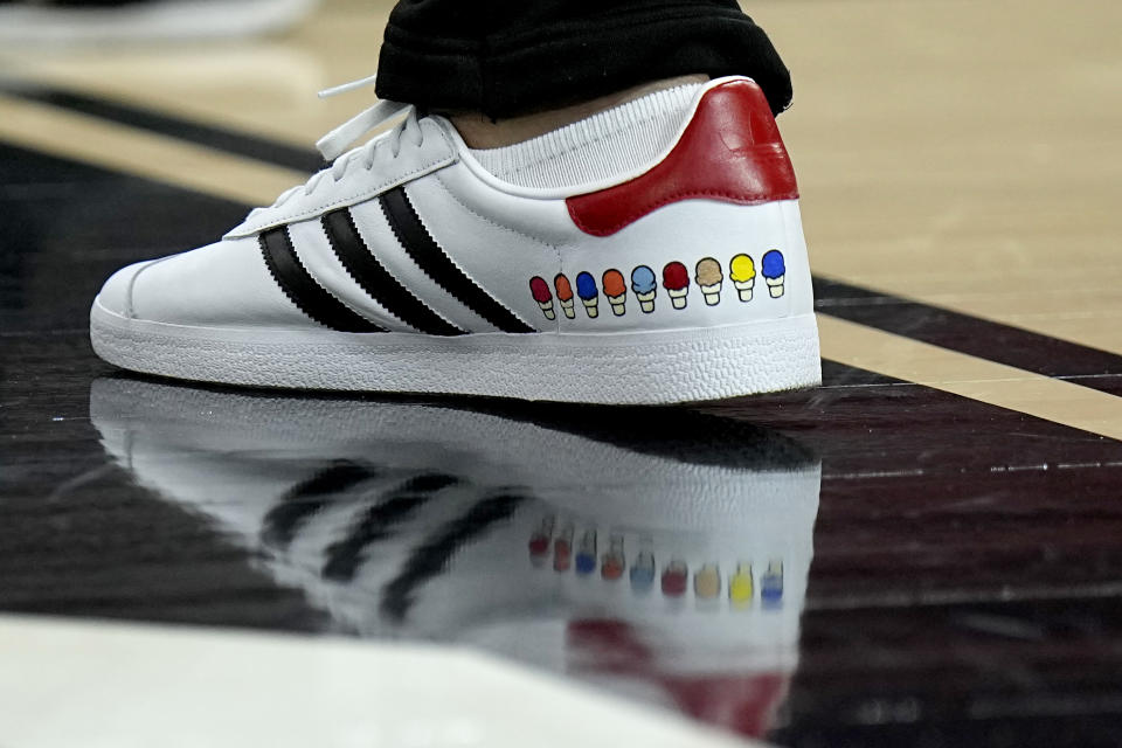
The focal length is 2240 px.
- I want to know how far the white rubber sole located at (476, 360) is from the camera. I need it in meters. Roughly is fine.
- 0.92 meters
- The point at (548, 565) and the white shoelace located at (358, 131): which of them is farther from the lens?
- the white shoelace located at (358, 131)
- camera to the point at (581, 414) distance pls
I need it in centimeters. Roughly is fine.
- 90 centimeters
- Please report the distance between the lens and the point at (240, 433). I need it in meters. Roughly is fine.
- 0.87 meters
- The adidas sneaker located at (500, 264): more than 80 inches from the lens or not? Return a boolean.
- false
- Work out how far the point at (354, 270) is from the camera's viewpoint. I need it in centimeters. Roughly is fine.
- 92 centimeters
